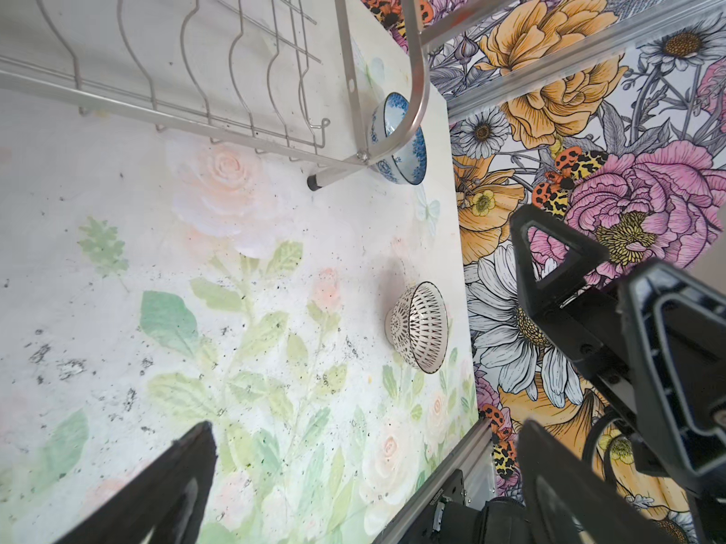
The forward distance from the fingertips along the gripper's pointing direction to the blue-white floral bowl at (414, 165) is 42.8 centimetres.
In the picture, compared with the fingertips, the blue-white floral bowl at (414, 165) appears higher.
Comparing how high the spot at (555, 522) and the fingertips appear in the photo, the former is lower.
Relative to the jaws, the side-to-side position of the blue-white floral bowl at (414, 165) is 7.7 centimetres to the right.
